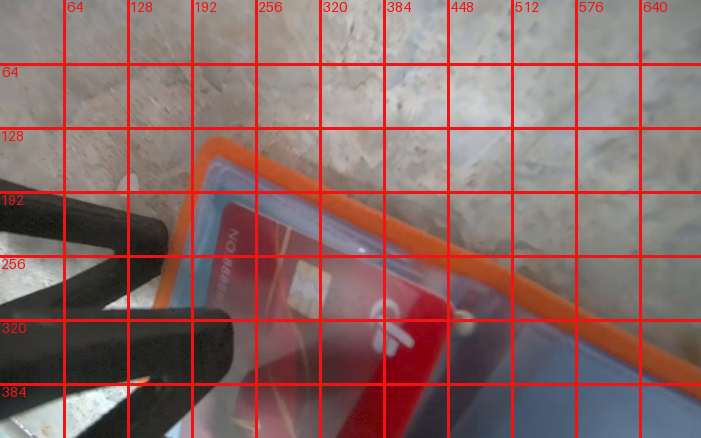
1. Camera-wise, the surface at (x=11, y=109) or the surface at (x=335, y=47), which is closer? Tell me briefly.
The surface at (x=335, y=47) is nearer the lens.
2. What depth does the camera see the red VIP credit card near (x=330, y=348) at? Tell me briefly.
The red VIP credit card near (x=330, y=348) sits about 8 cm away.
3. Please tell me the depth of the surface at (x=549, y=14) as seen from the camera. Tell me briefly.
Somewhere near 8 cm.
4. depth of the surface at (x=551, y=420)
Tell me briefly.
Approximately 9 cm.
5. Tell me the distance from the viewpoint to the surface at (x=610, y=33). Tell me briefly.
I'd estimate 8 cm.
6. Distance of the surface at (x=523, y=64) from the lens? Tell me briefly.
8 cm from the camera.
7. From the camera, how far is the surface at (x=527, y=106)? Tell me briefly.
I'd estimate 8 cm.
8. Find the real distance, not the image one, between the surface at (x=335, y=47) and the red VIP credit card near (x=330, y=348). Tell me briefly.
Roughly 6 cm in a straight line.
